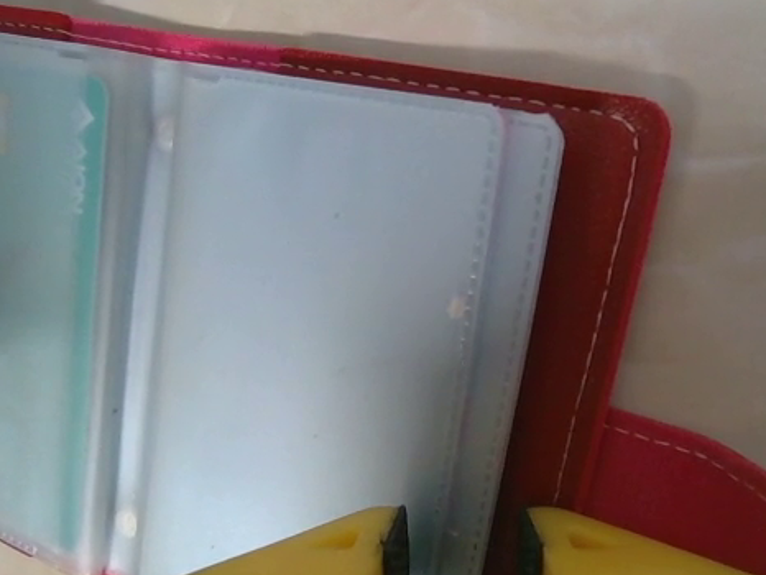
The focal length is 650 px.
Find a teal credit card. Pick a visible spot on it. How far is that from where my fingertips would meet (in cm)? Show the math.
Where the fingertips would meet: pixel (464, 538), depth ≈ 9.3 cm
Teal credit card: pixel (20, 107), depth ≈ 10.9 cm
Ahead = object depth - fingertip depth = 10.9 - 9.3 = 1.6 cm
Right of the fingertips ≈ -7.6 cm
Down from the fingertips ≈ -6.7 cm
Distance = sqrt(ahead^2 + right^2 + down^2) = sqrt(1.6^2 + (-7.6)^2 + (-6.7)^2) = 10.3 cm
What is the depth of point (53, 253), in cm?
11.1
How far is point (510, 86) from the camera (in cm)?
9.0
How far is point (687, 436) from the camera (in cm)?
8.7
